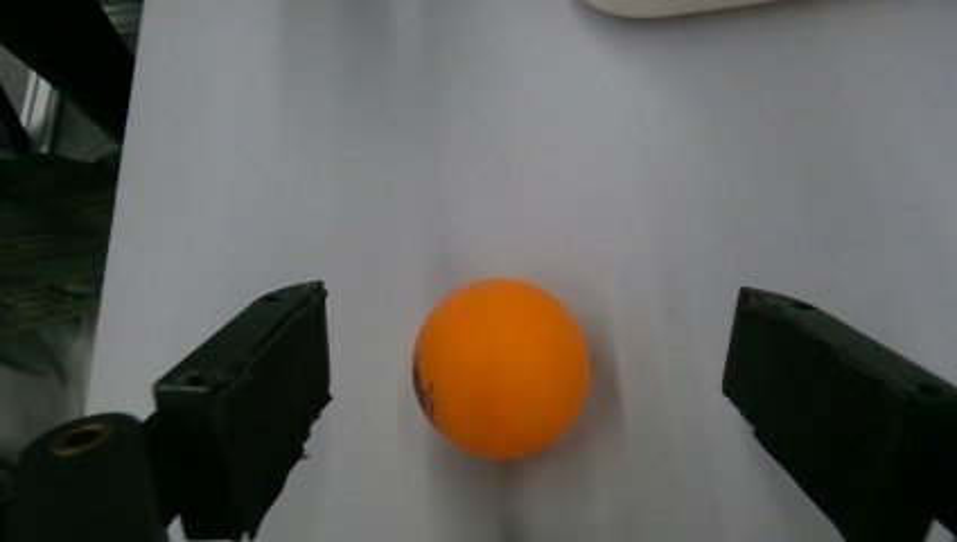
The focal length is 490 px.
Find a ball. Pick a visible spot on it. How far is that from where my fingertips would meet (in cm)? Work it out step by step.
Where the fingertips would meet: pixel (516, 299), depth ~ 11.2 cm
Ball: pixel (499, 369), depth ~ 10.0 cm
Forward = object depth - fingertip depth = 10.0 - 11.2 = -1.2 cm
Right of the fingertips ~ -0.4 cm
Down from the fingertips ~ 1.3 cm
Straight-line distance = sqrt(forward**2 + right**2 + down**2) = sqrt((-1.2)**2 + (-0.4)**2 + 1.3**2) = 1.8 cm
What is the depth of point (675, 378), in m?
0.127
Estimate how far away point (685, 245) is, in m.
0.136
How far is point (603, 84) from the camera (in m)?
0.154
